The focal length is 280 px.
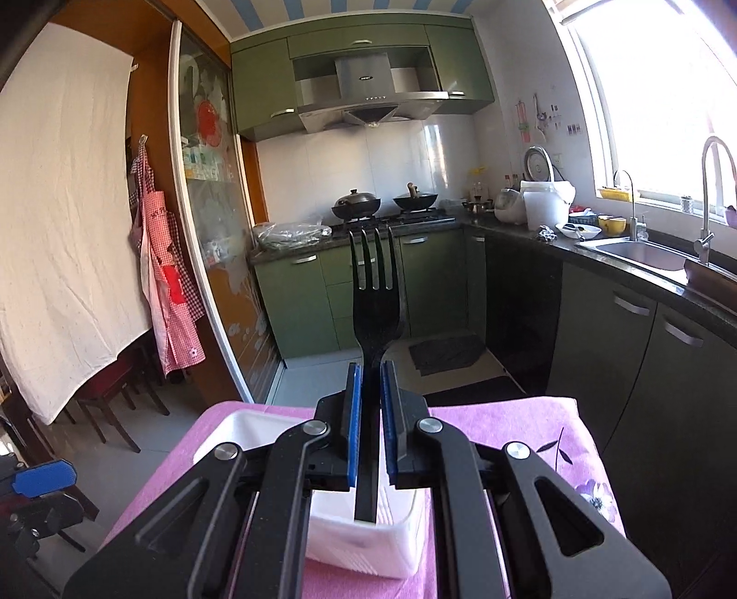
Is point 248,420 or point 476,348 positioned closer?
point 248,420

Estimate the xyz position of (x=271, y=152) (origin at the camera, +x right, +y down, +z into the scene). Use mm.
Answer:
(-714, -1140, 1839)

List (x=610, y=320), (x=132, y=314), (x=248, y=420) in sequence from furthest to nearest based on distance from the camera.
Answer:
(x=132, y=314) > (x=610, y=320) > (x=248, y=420)

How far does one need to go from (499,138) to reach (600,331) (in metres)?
1.61

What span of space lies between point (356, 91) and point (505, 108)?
1012 mm

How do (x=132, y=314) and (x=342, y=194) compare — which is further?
(x=342, y=194)

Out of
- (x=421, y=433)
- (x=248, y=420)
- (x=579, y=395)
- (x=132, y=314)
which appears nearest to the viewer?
(x=421, y=433)

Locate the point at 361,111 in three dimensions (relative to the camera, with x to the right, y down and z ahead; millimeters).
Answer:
(-29, -1246, 1538)

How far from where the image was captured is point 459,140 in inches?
74.96

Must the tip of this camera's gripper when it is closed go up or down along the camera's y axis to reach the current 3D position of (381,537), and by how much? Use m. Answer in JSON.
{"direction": "down", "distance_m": 0.073}

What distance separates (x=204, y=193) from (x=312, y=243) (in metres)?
0.72

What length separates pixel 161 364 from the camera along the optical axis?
0.97 metres

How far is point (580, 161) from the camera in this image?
1015 millimetres

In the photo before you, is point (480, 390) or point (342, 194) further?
point (342, 194)

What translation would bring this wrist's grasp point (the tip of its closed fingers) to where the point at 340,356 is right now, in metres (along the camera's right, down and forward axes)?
(-0.172, 0.314, 1.734)

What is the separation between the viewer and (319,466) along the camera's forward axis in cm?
6.7

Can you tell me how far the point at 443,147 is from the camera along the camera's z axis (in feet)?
6.30

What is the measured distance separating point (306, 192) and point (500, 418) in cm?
199.5

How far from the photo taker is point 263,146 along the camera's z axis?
5.958ft

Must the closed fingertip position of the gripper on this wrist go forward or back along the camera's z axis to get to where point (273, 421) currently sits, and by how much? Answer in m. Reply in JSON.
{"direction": "forward", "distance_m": 0.050}

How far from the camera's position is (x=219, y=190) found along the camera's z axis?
1.28 metres

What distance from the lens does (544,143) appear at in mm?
1233

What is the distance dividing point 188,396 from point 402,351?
1552 millimetres

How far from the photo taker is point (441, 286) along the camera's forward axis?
67.60 inches

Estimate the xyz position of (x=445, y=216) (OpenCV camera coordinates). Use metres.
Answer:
(0.510, -0.562, 1.721)

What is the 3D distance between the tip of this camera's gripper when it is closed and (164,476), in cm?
39.7

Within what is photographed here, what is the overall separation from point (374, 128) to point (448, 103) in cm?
58.8
